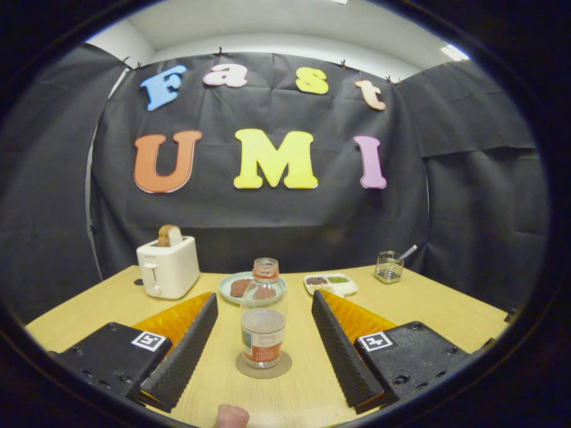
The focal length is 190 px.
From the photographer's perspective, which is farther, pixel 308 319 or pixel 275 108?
pixel 275 108

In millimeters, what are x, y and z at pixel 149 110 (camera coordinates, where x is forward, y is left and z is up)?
(646, 640, 599)

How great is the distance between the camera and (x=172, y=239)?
1.591 ft

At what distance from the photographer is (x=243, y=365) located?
0.711 ft

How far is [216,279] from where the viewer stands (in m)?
0.593

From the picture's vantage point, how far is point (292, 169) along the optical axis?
778mm

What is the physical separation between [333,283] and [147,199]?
2.559ft

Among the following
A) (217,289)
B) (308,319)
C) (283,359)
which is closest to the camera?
(283,359)

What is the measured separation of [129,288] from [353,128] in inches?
48.07

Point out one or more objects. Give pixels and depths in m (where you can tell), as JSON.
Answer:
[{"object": "white toaster", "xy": [168, 268], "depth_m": 0.403}, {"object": "pale green round plate", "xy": [226, 284], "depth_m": 0.532}, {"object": "small wire holder", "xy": [389, 267]}, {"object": "round brown coaster", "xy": [266, 373]}, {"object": "small white divided dish", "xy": [332, 284], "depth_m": 0.555}, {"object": "clear plastic bottle", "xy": [263, 314]}]

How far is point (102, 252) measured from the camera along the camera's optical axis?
22.85 inches

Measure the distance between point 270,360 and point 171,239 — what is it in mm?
444

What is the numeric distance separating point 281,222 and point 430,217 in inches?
35.97

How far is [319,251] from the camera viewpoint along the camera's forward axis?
30.82 inches

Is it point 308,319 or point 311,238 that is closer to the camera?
point 308,319

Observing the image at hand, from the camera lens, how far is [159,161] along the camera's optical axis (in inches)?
25.90

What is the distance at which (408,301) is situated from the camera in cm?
43.0

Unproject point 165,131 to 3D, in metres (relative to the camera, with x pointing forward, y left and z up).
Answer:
(0.668, 0.518, 0.433)
